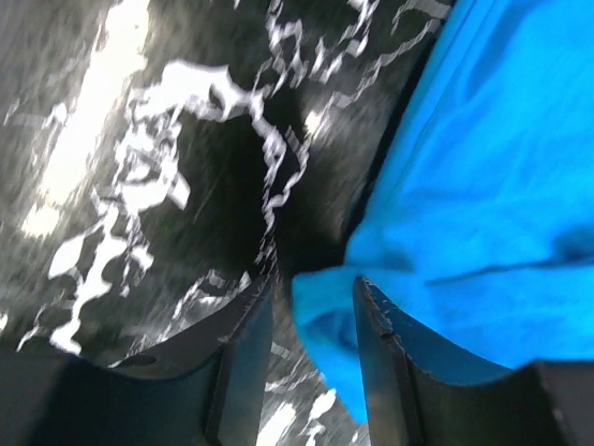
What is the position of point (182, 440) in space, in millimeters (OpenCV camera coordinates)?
(-15, 29, 56)

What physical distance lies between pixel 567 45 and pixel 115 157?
0.147 metres

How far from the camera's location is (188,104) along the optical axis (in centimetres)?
12.6

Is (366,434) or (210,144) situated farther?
(366,434)

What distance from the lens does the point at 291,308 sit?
15.7 cm

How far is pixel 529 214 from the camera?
147 millimetres

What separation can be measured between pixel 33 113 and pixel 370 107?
0.099 m

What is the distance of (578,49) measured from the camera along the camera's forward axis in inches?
5.23

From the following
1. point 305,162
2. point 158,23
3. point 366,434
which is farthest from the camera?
point 366,434

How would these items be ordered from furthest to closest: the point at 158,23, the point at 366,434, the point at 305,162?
the point at 366,434 → the point at 305,162 → the point at 158,23

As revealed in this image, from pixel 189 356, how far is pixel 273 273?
73 mm

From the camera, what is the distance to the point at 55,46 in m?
0.116

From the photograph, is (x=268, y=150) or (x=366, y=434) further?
(x=366, y=434)

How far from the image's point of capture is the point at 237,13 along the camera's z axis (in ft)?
0.393

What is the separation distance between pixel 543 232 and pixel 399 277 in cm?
5.8

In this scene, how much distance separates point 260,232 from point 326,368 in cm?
5.8

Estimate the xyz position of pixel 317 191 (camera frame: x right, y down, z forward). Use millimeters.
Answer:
(7, -11, 142)

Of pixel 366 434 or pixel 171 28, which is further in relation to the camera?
pixel 366 434

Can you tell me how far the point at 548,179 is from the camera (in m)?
0.144

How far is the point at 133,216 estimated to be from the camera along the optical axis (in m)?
0.135

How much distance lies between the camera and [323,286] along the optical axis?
0.489ft

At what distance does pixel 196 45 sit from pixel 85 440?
0.358 feet

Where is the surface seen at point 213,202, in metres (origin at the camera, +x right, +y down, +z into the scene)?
(-0.027, -0.007, 0.138)
